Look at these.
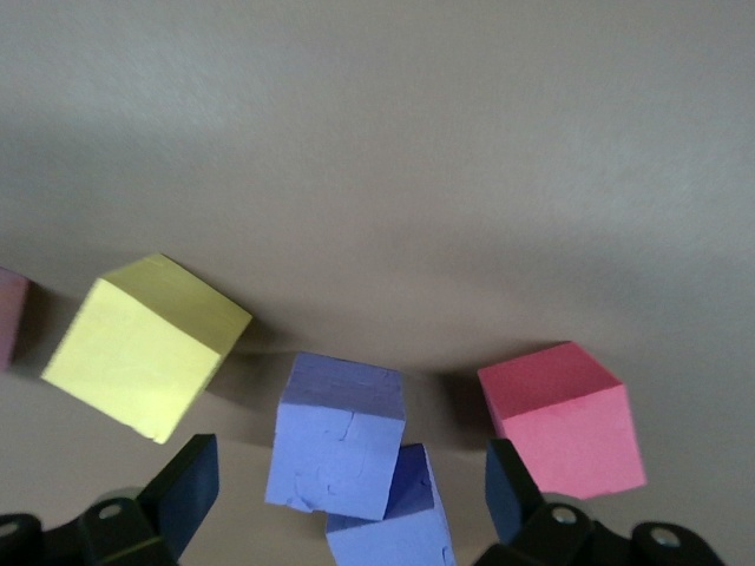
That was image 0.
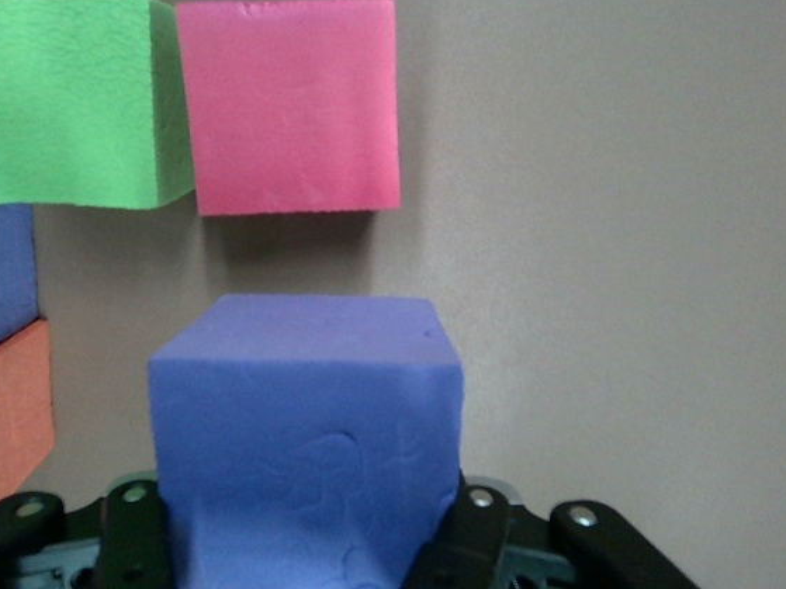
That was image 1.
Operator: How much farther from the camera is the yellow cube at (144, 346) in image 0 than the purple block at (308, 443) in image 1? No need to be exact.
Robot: 11 cm
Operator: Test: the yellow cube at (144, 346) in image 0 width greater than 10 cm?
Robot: No
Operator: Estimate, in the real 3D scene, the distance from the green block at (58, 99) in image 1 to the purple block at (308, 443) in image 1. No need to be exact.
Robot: 12 cm
